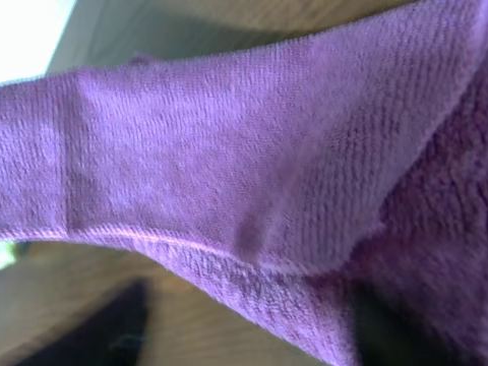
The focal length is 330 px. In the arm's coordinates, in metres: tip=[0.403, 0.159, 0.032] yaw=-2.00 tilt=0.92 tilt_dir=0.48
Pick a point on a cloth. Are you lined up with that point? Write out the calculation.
Cloth: pixel (316, 163)
Spot straight below the gripper: (297, 289)
Error right in the image: about 0.009 m
Error up in the image: about 0.042 m
Image right, in the arm's axes = (cos(yaw), sin(yaw)) = (cos(-2.00), sin(-2.00)) = (-0.416, -0.909)
Image up, in the arm's axes = (-sin(yaw), cos(yaw)) = (0.909, -0.416)
Move = error right * image right + error up * image up = 0.009 * (-0.416, -0.909) + 0.042 * (0.909, -0.416) = (0.034, -0.026) m
Goal = tip + move = (0.403, 0.159) + (0.034, -0.026) = (0.437, 0.133) m
Length of the move = sqrt(0.034^2 + (-0.026)^2) = 0.043 m
Lined up (within 0.02 m)? 0.043 >= 0.02, so no
